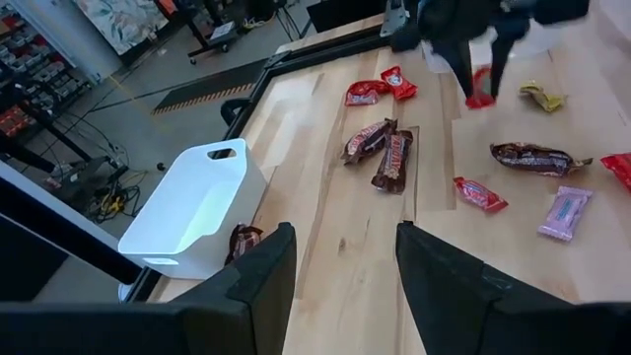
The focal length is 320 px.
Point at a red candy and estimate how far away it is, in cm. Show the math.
Position in the image: (476, 193)
Endpoints: (453, 181), (501, 208)
Size in pixels = √((501 - 453)² + (208 - 181)²) = 55 px
Actual size ≈ 5.6 cm
Depth = focal length × actual size / size in pixels = 320 × 5.6 / 55 = 32.6 cm
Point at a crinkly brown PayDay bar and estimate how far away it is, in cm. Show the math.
Position in the image: (367, 142)
Endpoints: (341, 156), (396, 125)
Size in pixels = √((396 - 341)² + (156 - 125)²) = 63 px
Actual size ≈ 8.8 cm
Depth = focal length × actual size / size in pixels = 320 × 8.8 / 63 = 44.7 cm
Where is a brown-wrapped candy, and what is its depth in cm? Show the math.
Position in the image: (528, 157)
Endpoints: (537, 172), (542, 147)
Size in pixels = √((542 - 537)² + (172 - 147)²) = 25 px
Actual size ≈ 2.7 cm
Depth = focal length × actual size / size in pixels = 320 × 2.7 / 25 = 34.6 cm
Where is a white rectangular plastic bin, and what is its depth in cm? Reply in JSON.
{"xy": [204, 198], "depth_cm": 54.2}
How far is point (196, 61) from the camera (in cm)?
450.2
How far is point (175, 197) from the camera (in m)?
0.494
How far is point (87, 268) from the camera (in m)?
2.106
